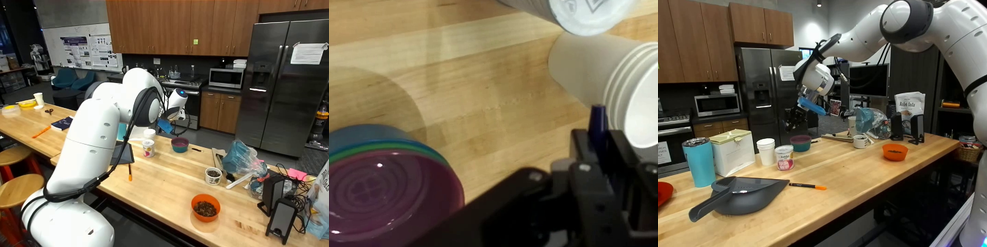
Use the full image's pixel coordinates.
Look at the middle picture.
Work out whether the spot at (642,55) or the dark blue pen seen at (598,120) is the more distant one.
The spot at (642,55).
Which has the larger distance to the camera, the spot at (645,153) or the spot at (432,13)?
The spot at (645,153).
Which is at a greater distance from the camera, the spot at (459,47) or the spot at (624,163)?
The spot at (459,47).
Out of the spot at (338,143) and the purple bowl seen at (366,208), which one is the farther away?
The purple bowl seen at (366,208).
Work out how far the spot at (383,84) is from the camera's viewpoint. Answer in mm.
258mm.
